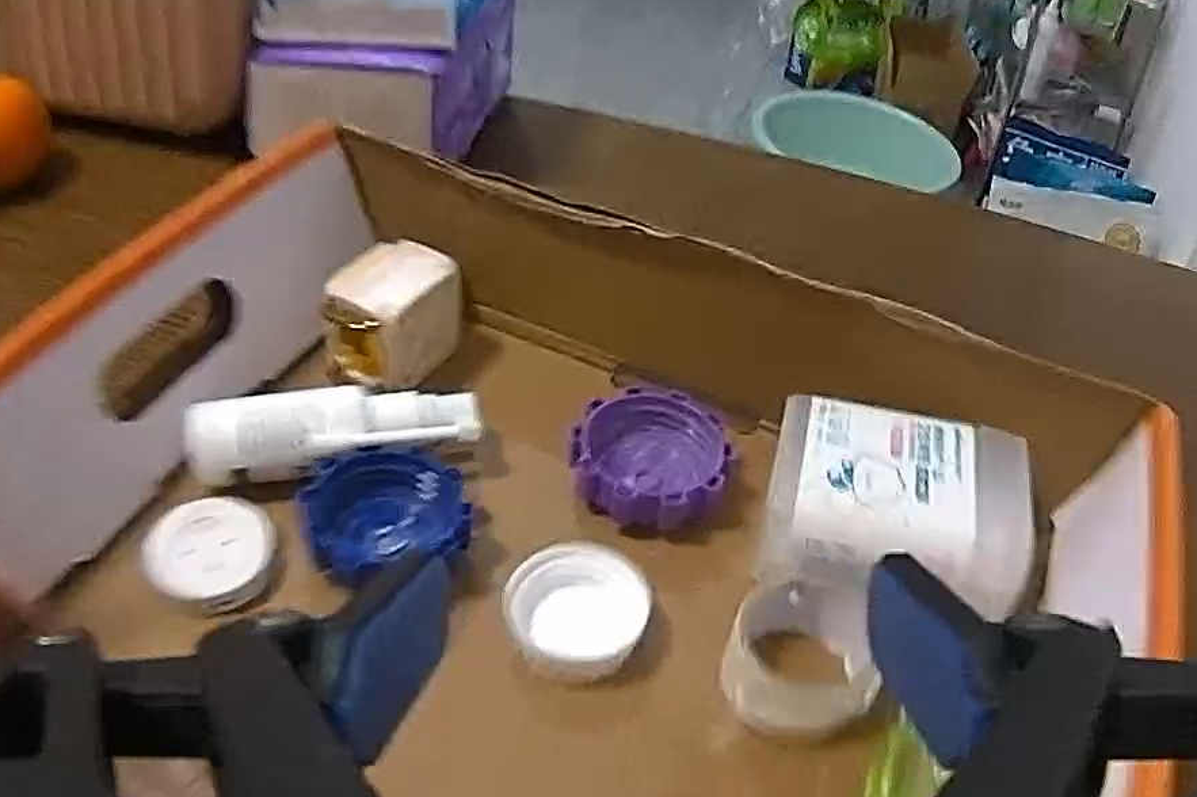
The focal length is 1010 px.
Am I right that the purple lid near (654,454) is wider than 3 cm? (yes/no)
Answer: yes
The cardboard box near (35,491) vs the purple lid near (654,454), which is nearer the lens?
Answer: cardboard box
